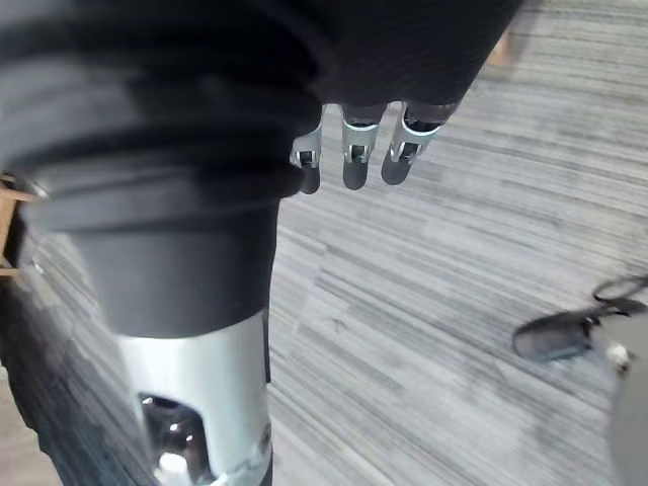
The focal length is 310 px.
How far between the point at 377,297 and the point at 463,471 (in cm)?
35.0

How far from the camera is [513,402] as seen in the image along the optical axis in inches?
20.90

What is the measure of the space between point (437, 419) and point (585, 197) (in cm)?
47.0

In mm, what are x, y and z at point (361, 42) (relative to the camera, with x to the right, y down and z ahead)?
(9, -44, 63)

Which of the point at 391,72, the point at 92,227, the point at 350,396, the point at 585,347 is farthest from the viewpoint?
the point at 350,396

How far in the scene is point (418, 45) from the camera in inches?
2.72

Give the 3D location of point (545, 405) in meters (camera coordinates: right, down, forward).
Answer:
(0.381, 0.247, 0.508)

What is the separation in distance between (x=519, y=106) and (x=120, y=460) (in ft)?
4.97

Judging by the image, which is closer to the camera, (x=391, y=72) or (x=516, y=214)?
(x=391, y=72)

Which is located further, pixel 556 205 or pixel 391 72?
pixel 556 205

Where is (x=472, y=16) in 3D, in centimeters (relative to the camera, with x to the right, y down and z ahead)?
(3.3, -5.1, 6.4)

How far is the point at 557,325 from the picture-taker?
48.7 centimetres

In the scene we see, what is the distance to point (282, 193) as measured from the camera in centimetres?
6.0

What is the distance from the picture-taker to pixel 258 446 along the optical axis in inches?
2.51

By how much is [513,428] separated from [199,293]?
662 mm

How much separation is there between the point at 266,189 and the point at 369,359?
0.67 meters

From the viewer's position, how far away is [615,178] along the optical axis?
1.600ft

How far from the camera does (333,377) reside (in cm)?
70.8

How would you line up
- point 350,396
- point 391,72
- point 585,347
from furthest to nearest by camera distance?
point 350,396 → point 585,347 → point 391,72

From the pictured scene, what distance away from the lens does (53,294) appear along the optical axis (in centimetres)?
141.3

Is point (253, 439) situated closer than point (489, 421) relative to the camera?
Yes

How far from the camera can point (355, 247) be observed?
2.326ft

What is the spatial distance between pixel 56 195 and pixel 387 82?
7.8 centimetres
